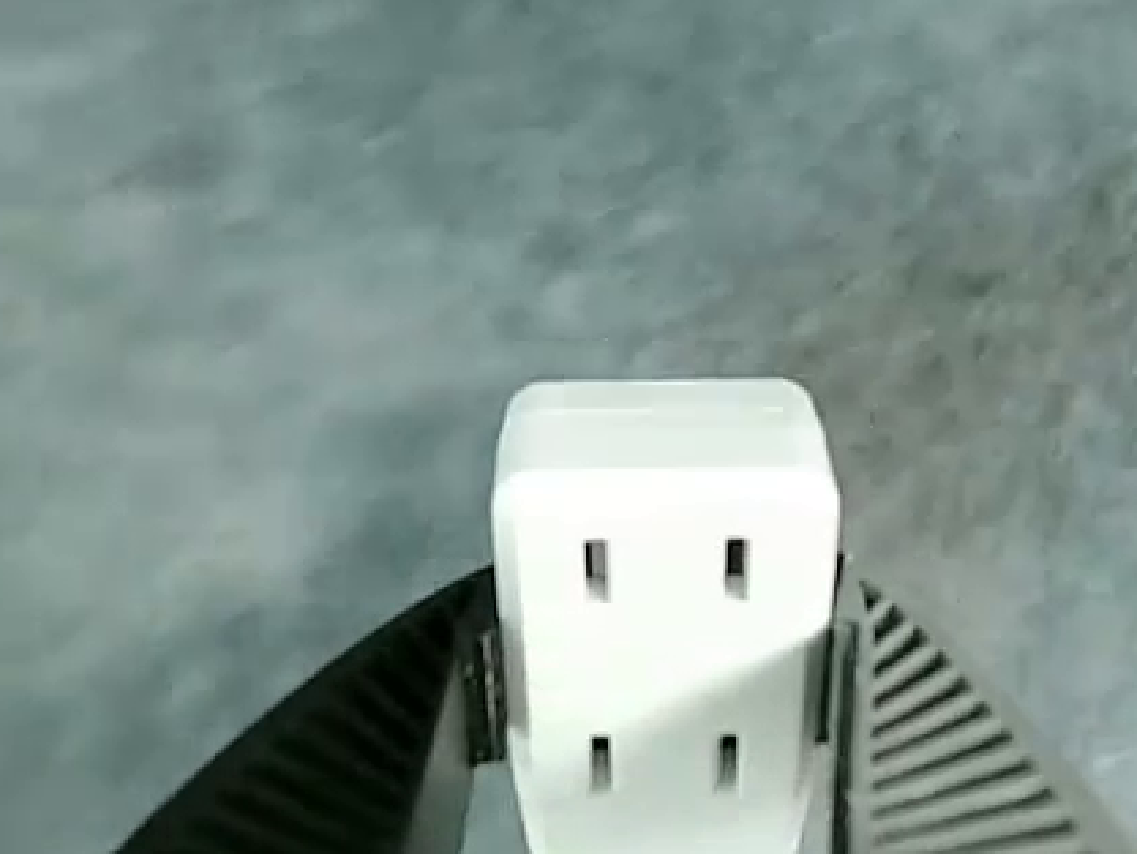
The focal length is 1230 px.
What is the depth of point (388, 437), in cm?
14.3
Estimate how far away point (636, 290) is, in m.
0.139
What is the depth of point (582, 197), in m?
0.132
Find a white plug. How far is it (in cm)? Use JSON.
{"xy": [666, 511], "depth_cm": 10.7}
